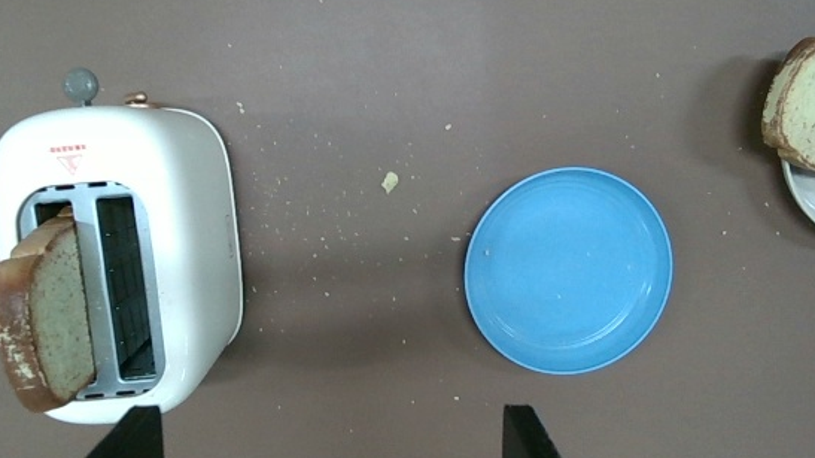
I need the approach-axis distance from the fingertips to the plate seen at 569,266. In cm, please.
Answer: 39.0 cm
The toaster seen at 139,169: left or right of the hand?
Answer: left
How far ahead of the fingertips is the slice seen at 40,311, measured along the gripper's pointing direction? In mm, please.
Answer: 167 mm
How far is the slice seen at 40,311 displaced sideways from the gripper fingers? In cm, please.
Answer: 18.2 cm left
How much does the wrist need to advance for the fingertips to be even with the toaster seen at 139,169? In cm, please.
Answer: 22.5 cm
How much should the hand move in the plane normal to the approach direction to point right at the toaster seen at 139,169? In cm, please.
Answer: 14.5 cm left and 6.2 cm up
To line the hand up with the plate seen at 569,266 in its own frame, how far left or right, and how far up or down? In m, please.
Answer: 0.201 m right and 0.037 m down
